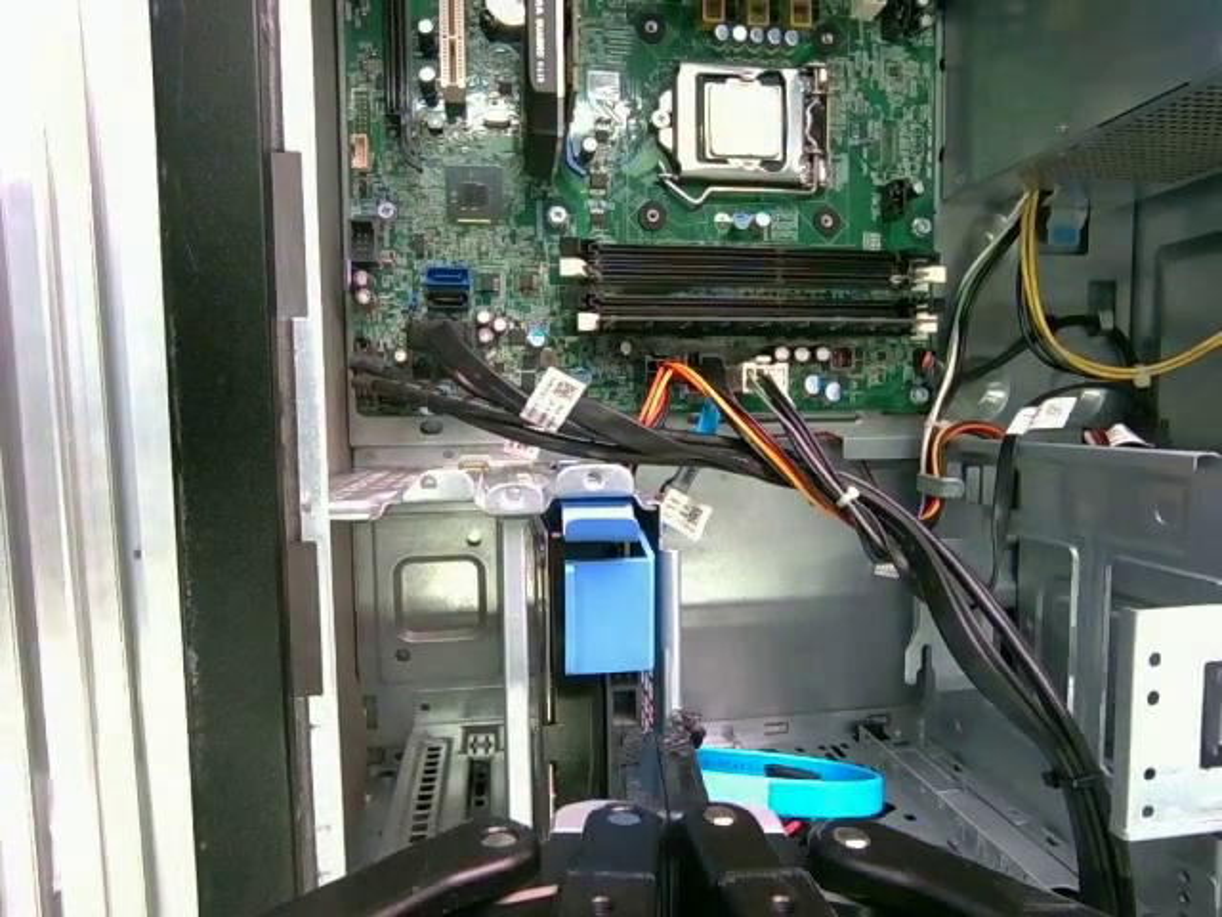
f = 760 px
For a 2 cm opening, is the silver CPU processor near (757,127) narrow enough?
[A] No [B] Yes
[A]

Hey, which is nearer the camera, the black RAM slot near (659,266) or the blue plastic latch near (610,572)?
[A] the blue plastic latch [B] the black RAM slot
[A]

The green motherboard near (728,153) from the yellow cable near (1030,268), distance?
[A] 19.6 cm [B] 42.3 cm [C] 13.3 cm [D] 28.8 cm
[C]

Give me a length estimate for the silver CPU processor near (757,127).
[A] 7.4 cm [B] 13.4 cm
[A]

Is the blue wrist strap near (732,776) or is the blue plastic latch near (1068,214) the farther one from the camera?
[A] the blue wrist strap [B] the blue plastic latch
[B]

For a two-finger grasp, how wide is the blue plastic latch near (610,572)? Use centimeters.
2.1 cm

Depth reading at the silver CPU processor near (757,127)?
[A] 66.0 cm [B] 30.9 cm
[B]

